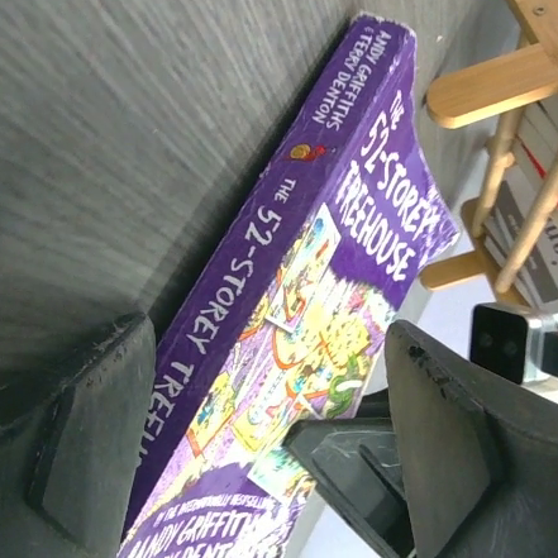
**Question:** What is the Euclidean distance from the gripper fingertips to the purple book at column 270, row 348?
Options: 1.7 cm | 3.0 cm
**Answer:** 3.0 cm

